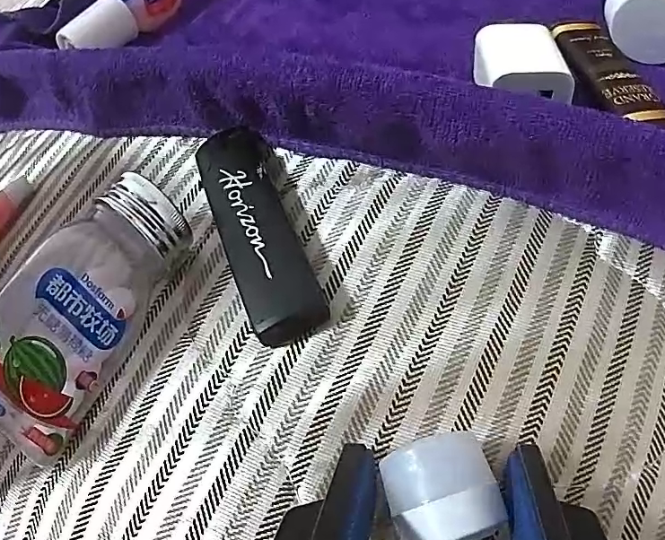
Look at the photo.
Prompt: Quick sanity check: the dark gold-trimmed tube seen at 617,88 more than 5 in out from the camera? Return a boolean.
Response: true

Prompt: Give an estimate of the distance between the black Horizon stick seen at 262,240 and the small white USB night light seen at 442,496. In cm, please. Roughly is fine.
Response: 9 cm

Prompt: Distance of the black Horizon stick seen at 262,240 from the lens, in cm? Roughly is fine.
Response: 15 cm

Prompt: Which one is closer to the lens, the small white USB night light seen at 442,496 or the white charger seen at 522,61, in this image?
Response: the small white USB night light

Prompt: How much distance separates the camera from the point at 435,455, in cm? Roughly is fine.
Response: 10 cm

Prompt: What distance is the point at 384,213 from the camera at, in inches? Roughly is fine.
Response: 6 in

